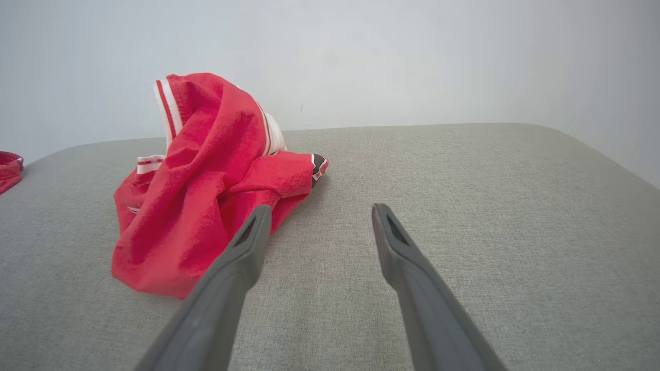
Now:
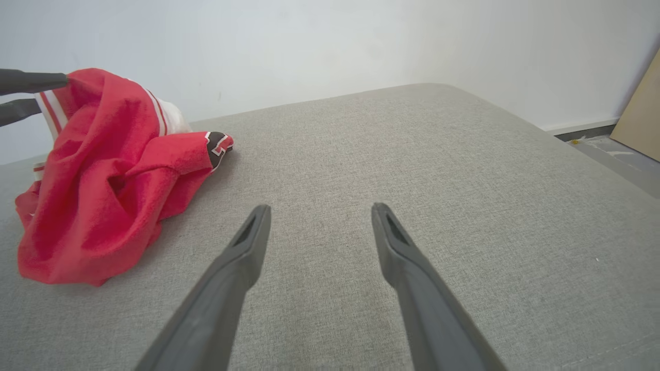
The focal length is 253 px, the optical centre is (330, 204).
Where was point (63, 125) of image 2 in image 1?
[177, 130]
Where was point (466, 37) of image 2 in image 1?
[580, 78]
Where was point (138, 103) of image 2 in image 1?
[251, 116]
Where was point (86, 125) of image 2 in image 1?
[200, 133]
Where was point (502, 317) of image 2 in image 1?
out of view
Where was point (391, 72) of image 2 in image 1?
[485, 105]
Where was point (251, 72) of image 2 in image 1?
[338, 88]
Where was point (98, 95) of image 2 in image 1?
[213, 102]
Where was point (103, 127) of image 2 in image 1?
[219, 139]
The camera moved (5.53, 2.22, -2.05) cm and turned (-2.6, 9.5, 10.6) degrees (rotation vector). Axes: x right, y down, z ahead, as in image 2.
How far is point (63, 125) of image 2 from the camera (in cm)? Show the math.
Match in image 1: (177, 130)
Lens distortion: too large to triangulate
Depth ≈ 20.6 cm
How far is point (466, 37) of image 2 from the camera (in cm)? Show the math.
Match in image 1: (580, 78)
Lens distortion: too large to triangulate
Depth ≈ 59.4 cm
